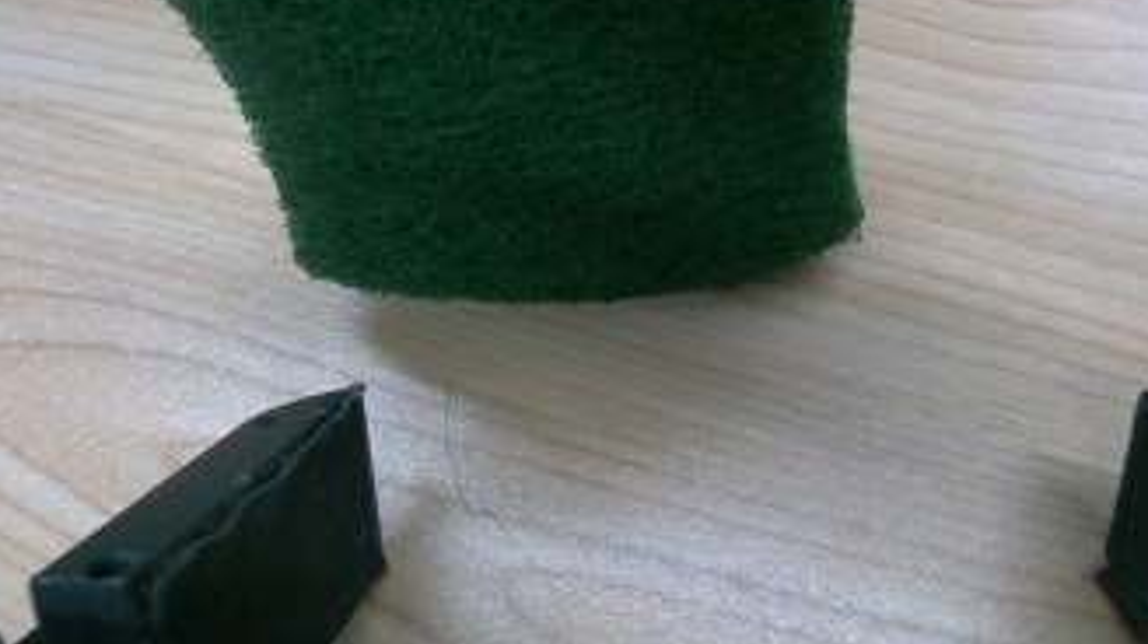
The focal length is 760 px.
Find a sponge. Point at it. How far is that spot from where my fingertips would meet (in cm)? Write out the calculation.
Where the fingertips would meet: at (734, 411), depth ≈ 11.2 cm
Sponge: at (544, 113), depth ≈ 6.8 cm
Ahead = object depth − fingertip depth = 6.8 − 11.2 = -4.4 cm
Right of the fingertips ≈ -2.1 cm
Down from the fingertips ≈ -2.9 cm
Distance = √(ahead² + right² + down²) = √((-4.4)² + (-2.1)² + (-2.9)²) = 5.7 cm
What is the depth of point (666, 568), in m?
0.10
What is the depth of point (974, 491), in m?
0.10
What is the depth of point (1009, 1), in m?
0.14
